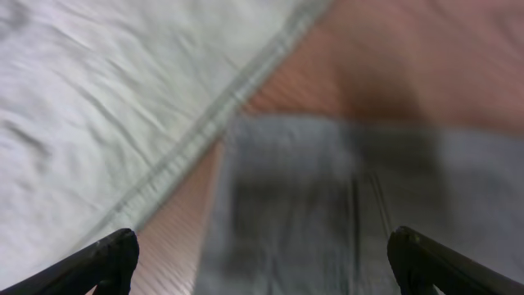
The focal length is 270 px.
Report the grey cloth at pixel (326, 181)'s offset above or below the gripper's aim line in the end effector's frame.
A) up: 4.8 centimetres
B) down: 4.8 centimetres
B

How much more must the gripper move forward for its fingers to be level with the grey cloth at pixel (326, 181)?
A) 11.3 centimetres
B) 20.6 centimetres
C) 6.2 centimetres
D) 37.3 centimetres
A

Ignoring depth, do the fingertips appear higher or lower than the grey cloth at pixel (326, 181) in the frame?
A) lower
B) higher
A

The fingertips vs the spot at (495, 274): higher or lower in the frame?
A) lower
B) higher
B

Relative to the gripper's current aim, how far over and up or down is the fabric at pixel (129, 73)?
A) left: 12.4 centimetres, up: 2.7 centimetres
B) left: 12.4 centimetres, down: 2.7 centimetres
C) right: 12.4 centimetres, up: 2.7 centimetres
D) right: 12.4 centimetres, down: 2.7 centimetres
A

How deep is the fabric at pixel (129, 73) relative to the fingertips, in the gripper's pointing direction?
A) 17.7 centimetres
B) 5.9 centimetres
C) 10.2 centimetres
A

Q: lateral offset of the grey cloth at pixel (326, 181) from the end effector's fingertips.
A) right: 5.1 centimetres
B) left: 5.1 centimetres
A

